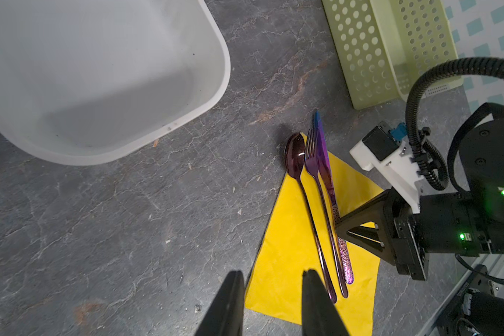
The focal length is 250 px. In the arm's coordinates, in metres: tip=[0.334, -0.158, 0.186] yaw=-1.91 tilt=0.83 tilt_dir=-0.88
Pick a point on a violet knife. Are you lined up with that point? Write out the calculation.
Violet knife: pixel (325, 167)
Spot straight below the gripper: (181, 236)
Offset right in the image ≈ 0.180 m
Offset up in the image ≈ 0.073 m
Image right, in the arm's axes = (cos(yaw), sin(yaw)) = (cos(-1.91), sin(-1.91)) = (-0.333, -0.943)
Image up, in the arm's axes = (-sin(yaw), cos(yaw)) = (0.943, -0.333)
Move = offset right × image right + offset up × image up = 0.180 × (-0.333, -0.943) + 0.073 × (0.943, -0.333) = (0.009, -0.194) m
Goal = tip + move = (0.334, -0.158) + (0.009, -0.194) = (0.343, -0.352) m
Length of the move = √(0.009² + (-0.194)²) = 0.194 m
Lined up (within 0.02 m)? 0.194 ≥ 0.02, so no
